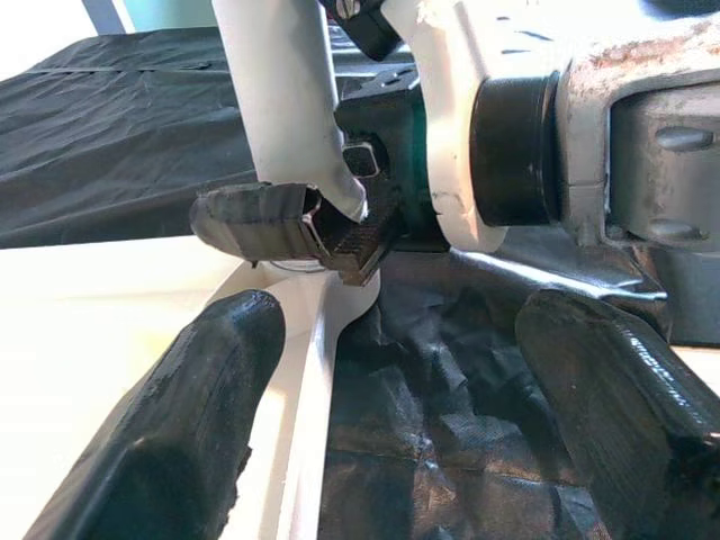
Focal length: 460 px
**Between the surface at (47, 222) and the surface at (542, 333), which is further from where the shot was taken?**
surface at (47, 222)

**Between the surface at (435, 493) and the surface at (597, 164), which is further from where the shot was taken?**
surface at (435, 493)

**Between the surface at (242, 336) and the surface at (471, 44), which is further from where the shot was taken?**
surface at (471, 44)

